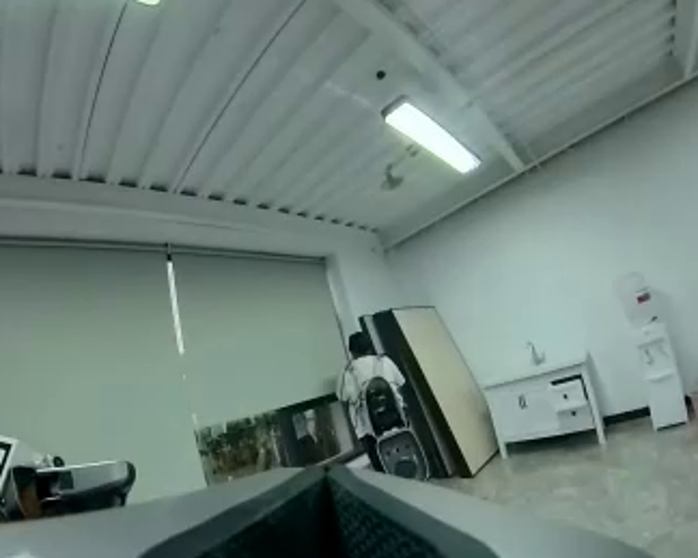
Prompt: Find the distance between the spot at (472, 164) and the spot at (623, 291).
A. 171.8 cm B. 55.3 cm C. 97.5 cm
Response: A. 171.8 cm

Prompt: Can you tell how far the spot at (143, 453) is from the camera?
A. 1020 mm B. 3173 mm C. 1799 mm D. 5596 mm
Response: C. 1799 mm

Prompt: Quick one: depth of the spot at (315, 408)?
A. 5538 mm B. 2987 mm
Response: B. 2987 mm

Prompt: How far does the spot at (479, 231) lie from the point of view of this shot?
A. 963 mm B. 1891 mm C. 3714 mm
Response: C. 3714 mm

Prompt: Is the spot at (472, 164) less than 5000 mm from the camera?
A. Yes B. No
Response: A. Yes

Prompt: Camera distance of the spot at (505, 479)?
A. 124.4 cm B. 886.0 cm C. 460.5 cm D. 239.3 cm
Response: D. 239.3 cm

